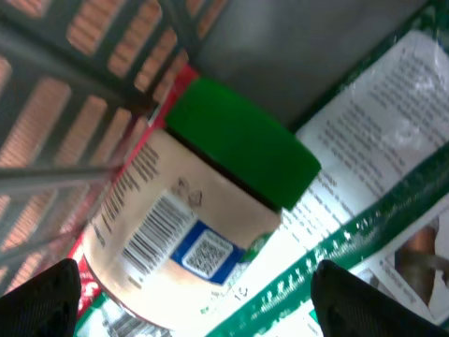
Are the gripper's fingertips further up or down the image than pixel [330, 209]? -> In the image, the gripper's fingertips appear further down.
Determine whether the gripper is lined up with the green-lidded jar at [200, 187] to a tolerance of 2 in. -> yes
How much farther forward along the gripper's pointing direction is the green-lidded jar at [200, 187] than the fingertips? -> 1.5 cm ahead.
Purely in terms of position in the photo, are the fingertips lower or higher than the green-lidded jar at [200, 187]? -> The fingertips are lower in the photo.
